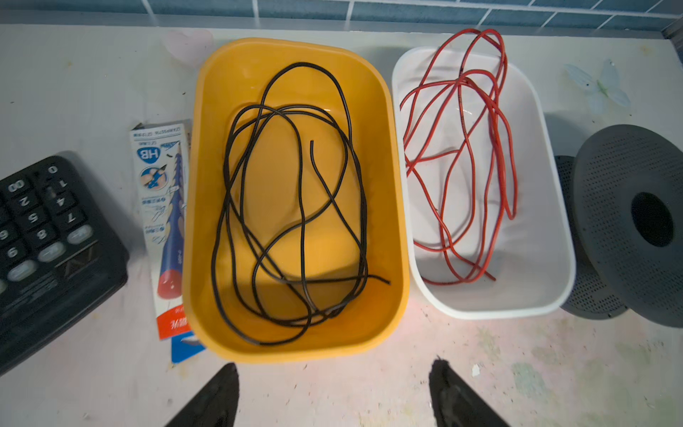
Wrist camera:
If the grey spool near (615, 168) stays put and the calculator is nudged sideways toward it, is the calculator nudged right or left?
Right.

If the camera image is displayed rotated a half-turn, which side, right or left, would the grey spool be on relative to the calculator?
Left.

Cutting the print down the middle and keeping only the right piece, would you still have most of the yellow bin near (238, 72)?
No.

